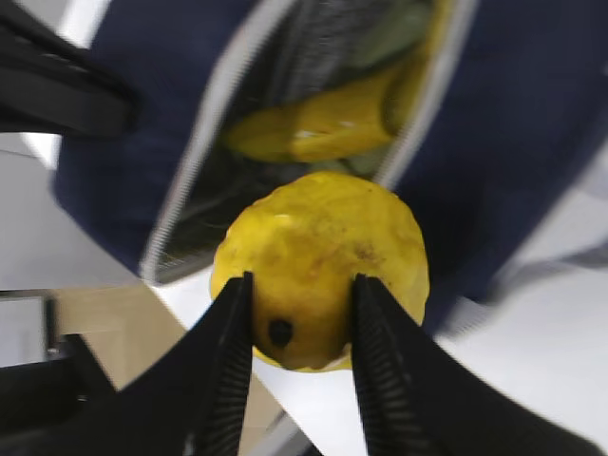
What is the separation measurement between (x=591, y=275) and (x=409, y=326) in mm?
245

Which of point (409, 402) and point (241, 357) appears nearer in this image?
point (409, 402)

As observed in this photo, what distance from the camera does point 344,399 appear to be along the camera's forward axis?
36.2 centimetres

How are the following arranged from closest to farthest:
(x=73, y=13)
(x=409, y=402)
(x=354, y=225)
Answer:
(x=409, y=402), (x=354, y=225), (x=73, y=13)

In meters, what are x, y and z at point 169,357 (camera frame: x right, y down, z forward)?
(-0.024, 0.025, 0.081)

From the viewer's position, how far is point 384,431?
0.278 ft

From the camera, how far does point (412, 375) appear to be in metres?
0.075

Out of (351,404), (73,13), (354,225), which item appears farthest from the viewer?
(73,13)

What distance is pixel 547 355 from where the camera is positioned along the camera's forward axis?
11.51 inches

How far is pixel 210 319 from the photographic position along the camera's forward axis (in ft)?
0.308

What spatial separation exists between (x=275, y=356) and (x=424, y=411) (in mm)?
55

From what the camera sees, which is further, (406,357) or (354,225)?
(354,225)

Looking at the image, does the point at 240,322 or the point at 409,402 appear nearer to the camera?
the point at 409,402

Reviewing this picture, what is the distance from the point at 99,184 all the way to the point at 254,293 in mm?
145

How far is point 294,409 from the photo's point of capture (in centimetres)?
38.4

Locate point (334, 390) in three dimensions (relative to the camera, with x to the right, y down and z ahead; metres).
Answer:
(0.023, 0.141, 0.367)

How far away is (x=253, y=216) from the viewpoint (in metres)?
0.129

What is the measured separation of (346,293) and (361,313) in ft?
0.047

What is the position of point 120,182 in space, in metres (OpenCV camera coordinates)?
(-0.091, -0.014, 0.228)

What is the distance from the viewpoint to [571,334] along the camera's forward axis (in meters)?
0.286

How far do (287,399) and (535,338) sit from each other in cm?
20.0

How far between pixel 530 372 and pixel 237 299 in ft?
0.864

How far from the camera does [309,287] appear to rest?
0.113 meters
